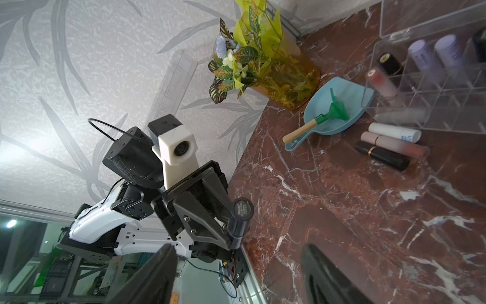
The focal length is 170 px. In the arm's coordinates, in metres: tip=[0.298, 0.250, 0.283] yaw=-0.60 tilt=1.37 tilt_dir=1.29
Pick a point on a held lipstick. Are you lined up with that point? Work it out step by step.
Held lipstick: at (240, 218)
Where the gripper would land, going straight down: (428, 289)
Gap right in the picture ≈ -0.027 m
Gap up in the picture ≈ 0.030 m
Picture right, in the arm's axes = (cos(yaw), sin(yaw)) = (cos(-0.60), sin(-0.60)) = (0.825, -0.565)
Picture up, in the arm's axes = (-sin(yaw), cos(yaw)) = (0.565, 0.825)
Move = gap right × picture right + gap up × picture up = -0.027 × (0.825, -0.565) + 0.030 × (0.565, 0.825) = (-0.005, 0.040) m
Goal = tip + move = (0.298, 0.250) + (-0.005, 0.040) = (0.293, 0.290) m
Length of the move = √((-0.005)² + 0.040²) = 0.040 m
Lined up (within 0.02 m)? 0.040 ≥ 0.02, so no
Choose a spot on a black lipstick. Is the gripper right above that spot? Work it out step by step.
Black lipstick: at (381, 155)
Where the gripper would land, going straight down: (428, 289)
Gap right in the picture ≈ 0.040 m (as if seen from straight overhead; perspective puts the point's pixel left of the landing spot)
Gap up in the picture ≈ 0.162 m
Picture right, in the arm's axes = (cos(yaw), sin(yaw)) = (cos(-0.60), sin(-0.60)) = (0.825, -0.565)
Picture up, in the arm's axes = (-sin(yaw), cos(yaw)) = (0.565, 0.825)
Move = gap right × picture right + gap up × picture up = 0.040 × (0.825, -0.565) + 0.162 × (0.565, 0.825) = (0.125, 0.111) m
Goal = tip + move = (0.298, 0.250) + (0.125, 0.111) = (0.423, 0.361) m
Length of the move = √(0.125² + 0.111²) = 0.167 m
Lined up (within 0.02 m)? 0.167 ≥ 0.02, so no
